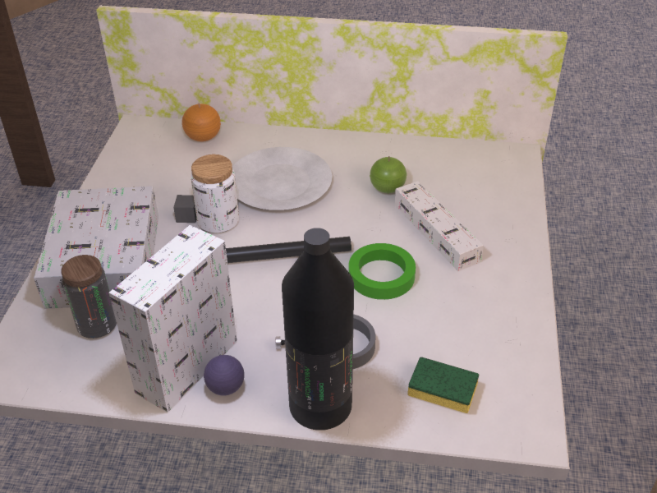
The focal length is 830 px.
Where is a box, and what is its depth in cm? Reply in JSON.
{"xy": [98, 233], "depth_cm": 132.7}
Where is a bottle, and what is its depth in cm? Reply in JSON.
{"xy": [319, 334], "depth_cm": 99.6}
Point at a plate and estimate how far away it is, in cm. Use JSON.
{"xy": [281, 178], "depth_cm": 154.0}
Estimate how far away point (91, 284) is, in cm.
118.3
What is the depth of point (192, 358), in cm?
115.1
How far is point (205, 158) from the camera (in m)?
1.39
